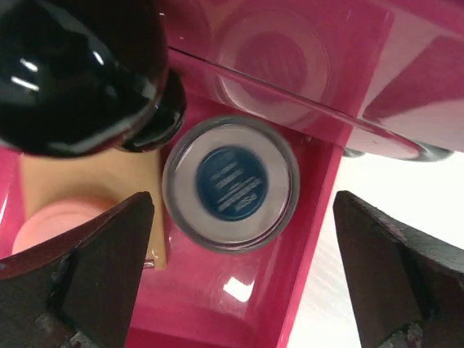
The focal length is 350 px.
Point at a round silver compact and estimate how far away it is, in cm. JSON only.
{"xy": [230, 177], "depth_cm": 14.5}
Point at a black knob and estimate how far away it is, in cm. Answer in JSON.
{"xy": [43, 35], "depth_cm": 4.2}
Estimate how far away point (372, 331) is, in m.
0.106
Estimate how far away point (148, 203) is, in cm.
14.1
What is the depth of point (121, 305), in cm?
11.0
